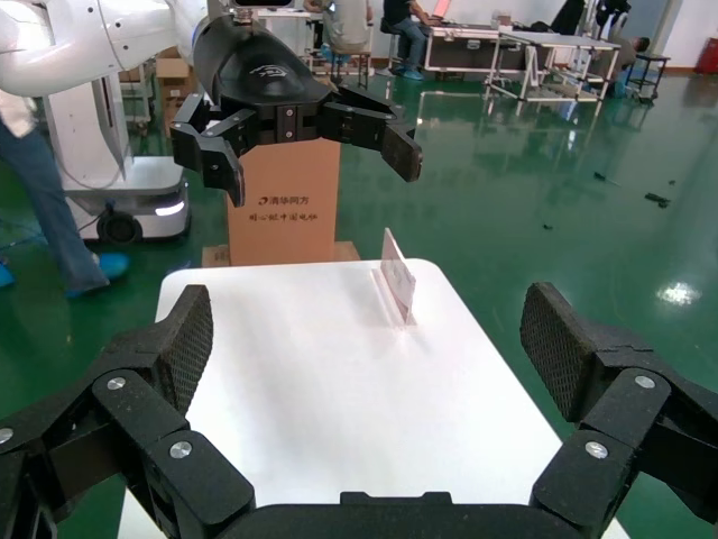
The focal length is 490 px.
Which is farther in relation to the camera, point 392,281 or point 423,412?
point 392,281

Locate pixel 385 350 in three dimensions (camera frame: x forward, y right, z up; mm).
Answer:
(797, 42, -132)

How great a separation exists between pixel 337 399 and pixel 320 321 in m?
0.178

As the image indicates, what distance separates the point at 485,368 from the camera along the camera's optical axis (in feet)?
2.512

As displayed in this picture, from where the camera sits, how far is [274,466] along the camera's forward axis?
24.00 inches

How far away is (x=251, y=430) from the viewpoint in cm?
65.5

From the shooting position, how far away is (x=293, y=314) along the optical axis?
0.867 m

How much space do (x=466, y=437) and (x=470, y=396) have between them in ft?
0.247

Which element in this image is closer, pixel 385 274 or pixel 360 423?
pixel 360 423

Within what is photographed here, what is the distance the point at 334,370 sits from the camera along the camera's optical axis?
29.71 inches

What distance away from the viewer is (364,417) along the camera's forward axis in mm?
680

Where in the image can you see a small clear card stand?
(396,275)

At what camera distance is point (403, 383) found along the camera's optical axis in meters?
0.737

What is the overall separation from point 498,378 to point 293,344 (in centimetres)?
32.7

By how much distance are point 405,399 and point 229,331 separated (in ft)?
1.058

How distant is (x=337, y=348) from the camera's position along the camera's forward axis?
797 millimetres

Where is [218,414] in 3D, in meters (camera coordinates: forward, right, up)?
(0.675, -0.198, -0.204)

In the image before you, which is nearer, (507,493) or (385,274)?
(507,493)
